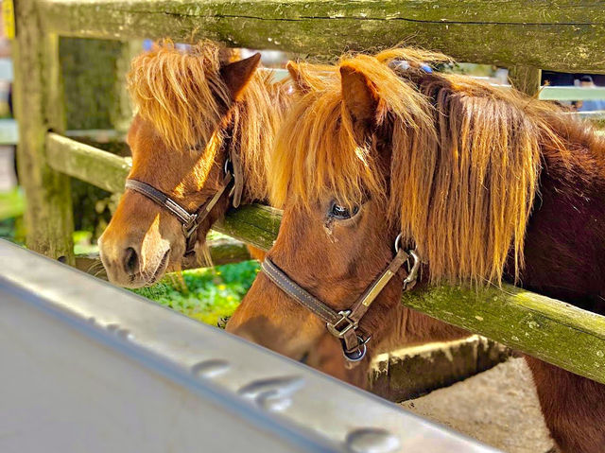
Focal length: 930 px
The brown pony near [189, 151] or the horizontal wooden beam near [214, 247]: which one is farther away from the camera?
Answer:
The horizontal wooden beam
